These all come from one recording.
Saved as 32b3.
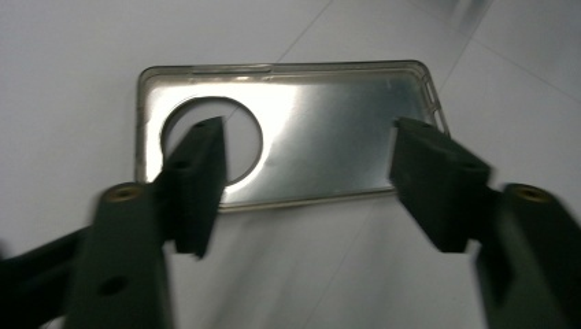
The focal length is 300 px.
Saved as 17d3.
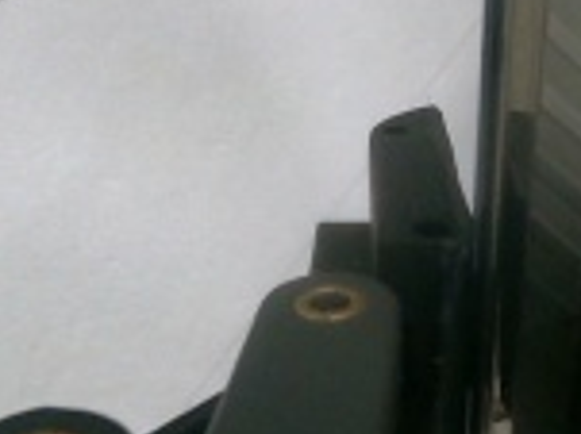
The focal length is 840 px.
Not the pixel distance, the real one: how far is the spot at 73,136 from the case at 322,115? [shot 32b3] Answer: 5.3 inches.
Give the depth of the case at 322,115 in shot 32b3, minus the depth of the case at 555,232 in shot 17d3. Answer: 3.6 inches.
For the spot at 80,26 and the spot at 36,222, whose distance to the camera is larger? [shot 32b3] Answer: The spot at 80,26.
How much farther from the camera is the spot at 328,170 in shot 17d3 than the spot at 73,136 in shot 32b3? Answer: 1.9 inches.
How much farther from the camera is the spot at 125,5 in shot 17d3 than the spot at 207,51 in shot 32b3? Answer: 1.4 inches.
